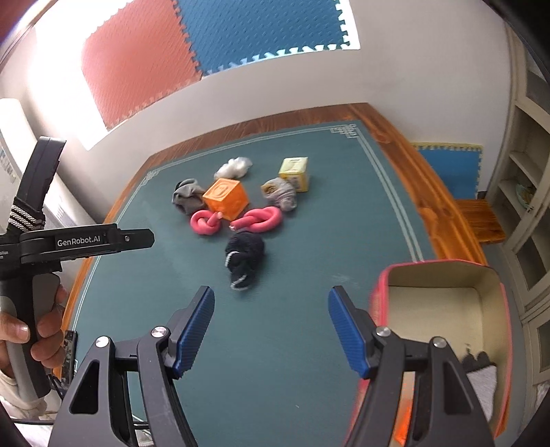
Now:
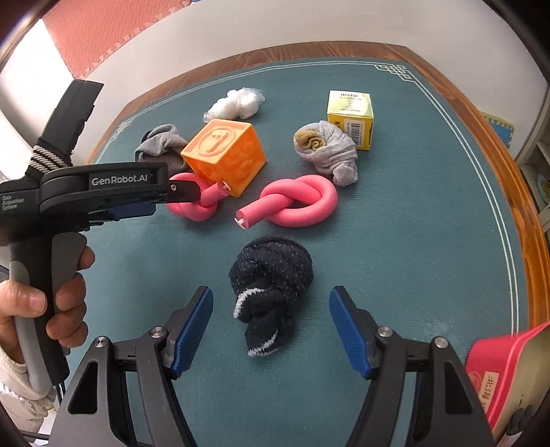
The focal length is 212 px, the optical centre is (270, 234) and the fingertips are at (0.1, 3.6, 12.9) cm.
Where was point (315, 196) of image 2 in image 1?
[269, 216]
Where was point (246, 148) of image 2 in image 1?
[237, 194]
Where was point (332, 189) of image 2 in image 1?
[278, 213]
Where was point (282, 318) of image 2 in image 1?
[248, 265]
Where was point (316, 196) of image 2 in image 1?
[269, 216]
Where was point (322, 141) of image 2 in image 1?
[275, 188]
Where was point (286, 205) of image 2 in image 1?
[254, 221]
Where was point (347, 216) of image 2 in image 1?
[289, 226]
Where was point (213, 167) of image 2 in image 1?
[220, 204]
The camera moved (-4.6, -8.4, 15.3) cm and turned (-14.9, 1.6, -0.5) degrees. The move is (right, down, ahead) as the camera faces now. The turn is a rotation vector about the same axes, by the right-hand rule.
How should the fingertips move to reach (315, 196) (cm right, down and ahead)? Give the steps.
Match in image 1: (269, 216)
Lens distortion: small
Without the rotation = (269, 216) rotated by (14.9, -1.6, 0.5) degrees = (263, 158)
Disparity in x = 263 − 315 = -52 px
Pixels from centre = 263 − 270 = -7 px
Depth = (focal length × move right − pixels from centre × move ahead) ÷ disparity = (212 × (-4.6) − (-7) × 15.3) ÷ (-52) = (-975.2 − (-107.1)) ÷ (-52) = -868.1 ÷ (-52) = 16.7 cm
Right of the camera = (x − centre x) × depth ÷ focal length = (315 − 270) × 16.7 ÷ 212 = 3.5 cm
Down from the camera = (y − centre y) × depth ÷ focal length = (196 − 234) × 16.7 ÷ 212 = -3.0 cm
Offset = (right, down, depth) − fingertips = (3.5, -3.0, 16.7) − (0.1, 3.6, 12.9) = (3.4, -6.6, 3.8) cm
Between the fingers? no
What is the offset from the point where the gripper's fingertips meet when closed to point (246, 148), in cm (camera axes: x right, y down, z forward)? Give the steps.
Match in image 1: (237, 194)
Lens distortion: small
Without the rotation = (237, 194) rotated by (14.9, -1.6, 0.5) degrees = (228, 132)
Disparity in x = 228 − 246 = -18 px
Pixels from centre = 228 − 270 = -42 px
Depth = (focal length × move right − pixels from centre × move ahead) ÷ disparity = (212 × (-4.6) − (-42) × 15.3) ÷ (-18) = (-975.2 − (-642.6)) ÷ (-18) = -332.6 ÷ (-18) = 18.5 cm
Right of the camera ≈ -2.2 cm
Down from the camera ≈ -8.0 cm
Offset = (right, down, depth) − fingertips = (-2.2, -8.0, 18.5) − (0.1, 3.6, 12.9) = (-2.3, -11.6, 5.6) cm
Between the fingers? no
